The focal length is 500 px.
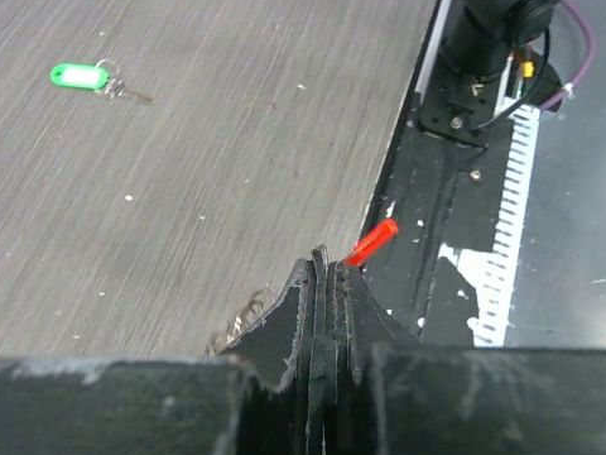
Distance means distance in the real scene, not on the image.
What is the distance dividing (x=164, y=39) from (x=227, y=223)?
197 mm

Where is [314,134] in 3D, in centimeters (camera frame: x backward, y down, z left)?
(-45.0, -8.5, -1.1)

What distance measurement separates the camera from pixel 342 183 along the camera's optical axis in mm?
434

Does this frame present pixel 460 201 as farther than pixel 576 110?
No

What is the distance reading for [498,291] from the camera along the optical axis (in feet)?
1.341

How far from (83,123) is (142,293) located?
162mm

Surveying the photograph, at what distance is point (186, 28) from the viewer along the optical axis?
0.480 meters

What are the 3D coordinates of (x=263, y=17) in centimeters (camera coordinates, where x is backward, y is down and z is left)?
(-49.3, -21.1, 4.0)

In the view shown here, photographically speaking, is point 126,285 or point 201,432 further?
point 126,285

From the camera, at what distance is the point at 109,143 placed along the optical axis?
1.411ft

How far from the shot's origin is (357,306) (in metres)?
0.102

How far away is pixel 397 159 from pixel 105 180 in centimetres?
25.1

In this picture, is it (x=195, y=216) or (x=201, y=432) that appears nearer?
(x=201, y=432)

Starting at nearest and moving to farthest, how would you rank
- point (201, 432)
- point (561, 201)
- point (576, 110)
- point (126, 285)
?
point (201, 432), point (126, 285), point (561, 201), point (576, 110)

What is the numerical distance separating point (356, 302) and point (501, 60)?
1.394 feet

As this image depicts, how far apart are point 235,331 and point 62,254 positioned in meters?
0.146

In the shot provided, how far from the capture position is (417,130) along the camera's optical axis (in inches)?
18.14

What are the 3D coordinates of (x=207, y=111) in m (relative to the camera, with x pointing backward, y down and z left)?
(-0.449, -0.104, 0.085)

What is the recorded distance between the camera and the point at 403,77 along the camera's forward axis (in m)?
0.481

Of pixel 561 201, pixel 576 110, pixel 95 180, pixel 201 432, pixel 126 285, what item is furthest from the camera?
pixel 576 110

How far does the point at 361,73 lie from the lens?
0.478m

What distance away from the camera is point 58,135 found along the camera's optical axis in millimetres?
428
